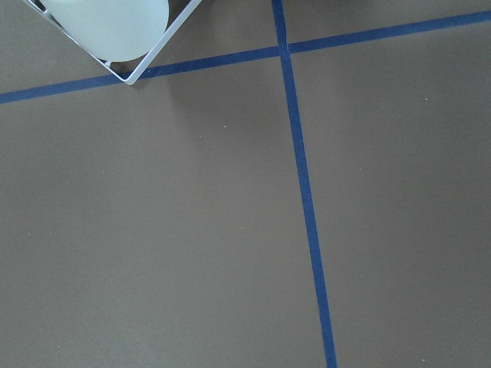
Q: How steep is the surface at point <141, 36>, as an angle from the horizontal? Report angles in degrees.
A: 83 degrees
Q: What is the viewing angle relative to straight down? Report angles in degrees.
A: 2 degrees
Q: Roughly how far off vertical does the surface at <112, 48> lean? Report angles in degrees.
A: 6 degrees
